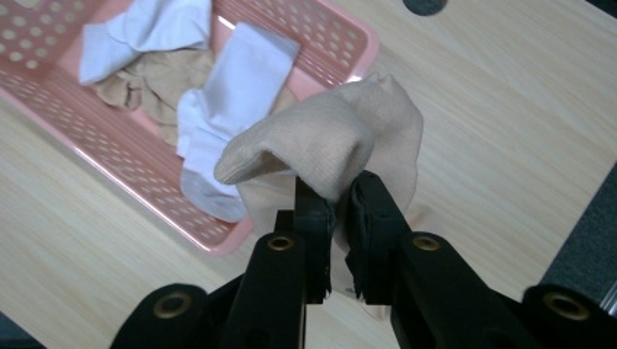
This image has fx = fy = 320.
Where along the depth axis is the spot at pixel column 131, row 119, counting from the camera? (in millimeters) Answer in JSON.
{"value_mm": 326}
I wonder if the spot at pixel column 92, row 41 is further away from the camera than the spot at pixel column 376, row 295. Answer in JSON.
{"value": true}
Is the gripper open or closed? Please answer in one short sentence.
The gripper is closed.
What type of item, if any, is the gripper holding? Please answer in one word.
Sock
For this photo, is the beige sock at column 342, row 146 or the spot at pixel column 61, row 207 closer to the camera? Answer in JSON.
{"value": "beige sock at column 342, row 146"}
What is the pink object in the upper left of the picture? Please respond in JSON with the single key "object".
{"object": "basket"}
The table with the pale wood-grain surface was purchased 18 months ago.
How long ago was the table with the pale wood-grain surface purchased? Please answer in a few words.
18 months ago
